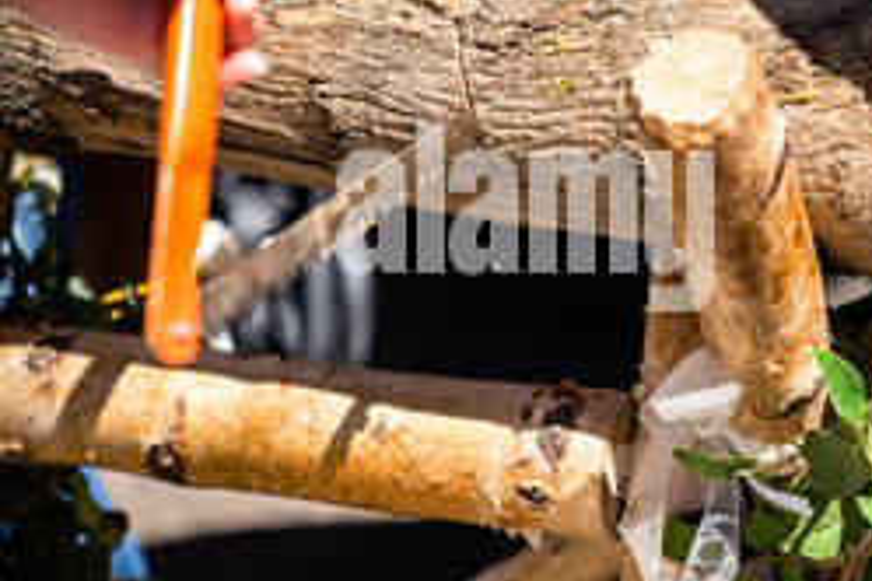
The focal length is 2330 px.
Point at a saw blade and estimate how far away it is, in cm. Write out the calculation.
Position in the image: (330, 222)
Endpoints: (201, 316), (474, 120)
Apparent span = sqrt((474 - 201)**2 + (316 - 120)**2) = 336 px
True span ~ 20.8 cm
Depth = focal length * true span / apparent span = 2330 * 20.8 / 336 = 144.2 cm
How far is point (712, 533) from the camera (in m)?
1.430
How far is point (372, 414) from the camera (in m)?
1.547
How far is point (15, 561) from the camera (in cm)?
179.0
